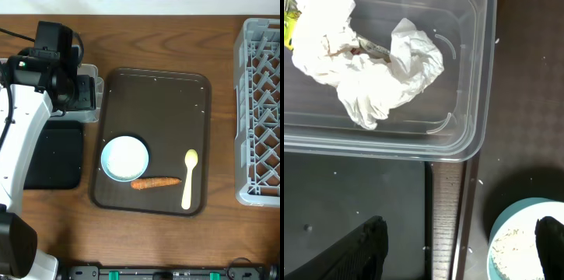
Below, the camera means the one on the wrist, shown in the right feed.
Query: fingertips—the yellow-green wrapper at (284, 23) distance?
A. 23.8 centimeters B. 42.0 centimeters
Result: A
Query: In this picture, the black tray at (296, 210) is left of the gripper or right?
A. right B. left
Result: B
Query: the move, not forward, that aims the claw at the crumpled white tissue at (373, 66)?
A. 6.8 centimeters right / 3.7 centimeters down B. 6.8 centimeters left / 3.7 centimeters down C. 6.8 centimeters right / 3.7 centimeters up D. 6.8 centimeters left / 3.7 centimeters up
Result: D
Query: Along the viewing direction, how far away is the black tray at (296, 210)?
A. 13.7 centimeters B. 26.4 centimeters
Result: B
